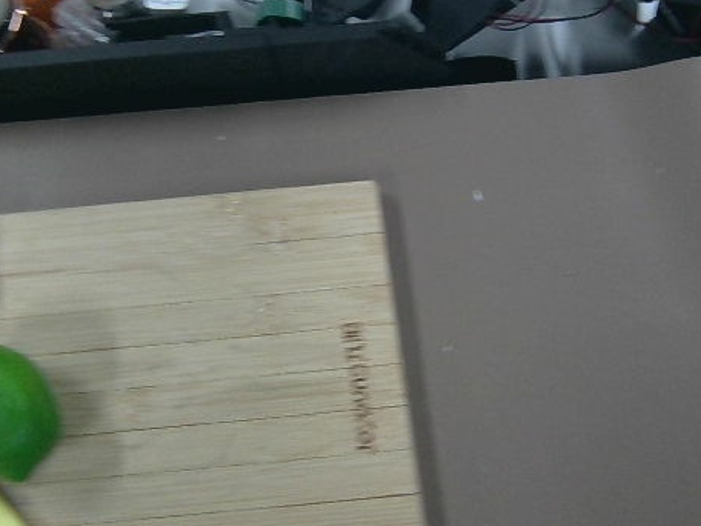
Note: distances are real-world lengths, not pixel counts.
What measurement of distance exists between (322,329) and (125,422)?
0.115 meters

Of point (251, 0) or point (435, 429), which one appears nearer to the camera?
point (435, 429)

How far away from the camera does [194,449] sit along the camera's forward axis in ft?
1.261

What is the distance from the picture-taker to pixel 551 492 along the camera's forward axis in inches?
14.94

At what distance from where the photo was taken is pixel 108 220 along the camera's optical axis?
1.389 ft

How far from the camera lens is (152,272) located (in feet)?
1.355

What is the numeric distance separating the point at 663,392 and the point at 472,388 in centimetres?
10.5

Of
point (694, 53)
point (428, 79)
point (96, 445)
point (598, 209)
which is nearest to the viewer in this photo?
point (96, 445)

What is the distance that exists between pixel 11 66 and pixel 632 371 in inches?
15.64

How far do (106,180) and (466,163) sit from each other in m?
0.223

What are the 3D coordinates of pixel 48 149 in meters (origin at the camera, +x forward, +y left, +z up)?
(0.460, 0.190, 0.072)

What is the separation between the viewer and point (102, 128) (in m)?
0.462

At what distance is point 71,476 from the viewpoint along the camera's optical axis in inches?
15.18

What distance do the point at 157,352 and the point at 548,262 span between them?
0.749ft

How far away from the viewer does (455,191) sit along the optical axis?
0.433 meters

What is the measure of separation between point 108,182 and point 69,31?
4.80 inches

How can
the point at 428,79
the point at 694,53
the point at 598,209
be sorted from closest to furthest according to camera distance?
the point at 598,209, the point at 428,79, the point at 694,53

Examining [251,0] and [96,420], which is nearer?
[96,420]

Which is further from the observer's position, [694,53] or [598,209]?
[694,53]

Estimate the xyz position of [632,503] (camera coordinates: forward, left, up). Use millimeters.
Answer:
(375, -149, -128)

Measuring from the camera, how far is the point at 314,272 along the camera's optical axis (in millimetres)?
406

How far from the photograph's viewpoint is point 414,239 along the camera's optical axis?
0.427 metres

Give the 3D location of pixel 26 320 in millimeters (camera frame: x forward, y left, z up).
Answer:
(410, 181, -32)
